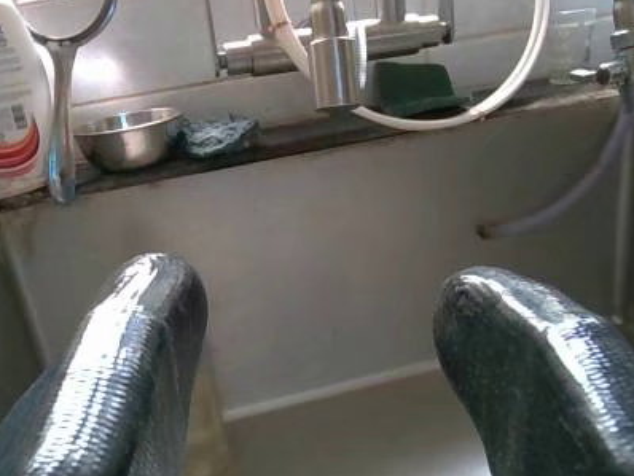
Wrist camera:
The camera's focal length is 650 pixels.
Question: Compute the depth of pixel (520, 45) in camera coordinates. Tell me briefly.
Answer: Depth: 59.5 centimeters.

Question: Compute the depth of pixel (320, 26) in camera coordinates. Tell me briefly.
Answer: Depth: 30.6 centimeters.

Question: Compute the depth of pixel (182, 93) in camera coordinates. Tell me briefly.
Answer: Depth: 52.5 centimeters.

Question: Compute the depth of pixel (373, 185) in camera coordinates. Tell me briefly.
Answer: Depth: 54.0 centimeters.

